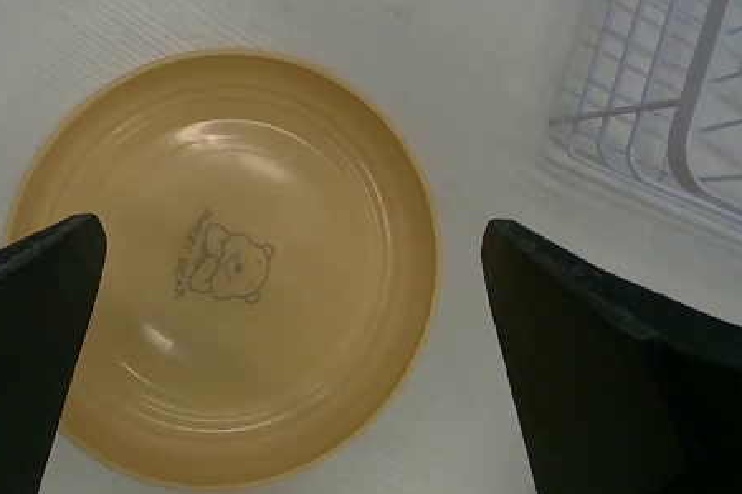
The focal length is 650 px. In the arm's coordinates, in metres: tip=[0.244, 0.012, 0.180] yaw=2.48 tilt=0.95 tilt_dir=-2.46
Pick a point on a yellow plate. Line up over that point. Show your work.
Yellow plate: pixel (260, 200)
Going straight down, the gripper lands at: (201, 198)
Offset right in the picture ~ 0.028 m
Offset up in the picture ~ -0.001 m
Picture right, in the arm's axes = (cos(yaw), sin(yaw)) = (cos(2.48), sin(2.48)) = (-0.789, 0.614)
Picture up, in the arm's axes = (-sin(yaw), cos(yaw)) = (-0.614, -0.789)
Move = offset right * picture right + offset up * picture up = 0.028 * (-0.789, 0.614) + (-0.001) * (-0.614, -0.789) = (-0.021, 0.018) m
Goal = tip + move = (0.244, 0.012) + (-0.021, 0.018) = (0.223, 0.030) m
Distance to move = sqrt((-0.021)**2 + 0.018**2) = 0.028 m
Lined up to begin with (within 0.02 m)? 0.028 >= 0.02, so no
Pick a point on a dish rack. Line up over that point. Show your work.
Dish rack: pixel (729, 114)
Going straight down, the gripper lands at: (201, 198)
Offset right in the picture ~ 0.320 m
Offset up in the picture ~ 0.050 m
Picture right, in the arm's axes = (cos(yaw), sin(yaw)) = (cos(2.48), sin(2.48)) = (-0.789, 0.614)
Picture up, in the arm's axes = (-sin(yaw), cos(yaw)) = (-0.614, -0.789)
Move = offset right * picture right + offset up * picture up = 0.320 * (-0.789, 0.614) + 0.050 * (-0.614, -0.789) = (-0.283, 0.157) m
Goal = tip + move = (0.244, 0.012) + (-0.283, 0.157) = (-0.039, 0.169) m
Distance to move = sqrt((-0.283)**2 + 0.157**2) = 0.324 m
Lined up to begin with (within 0.02 m)? 0.324 >= 0.02, so no
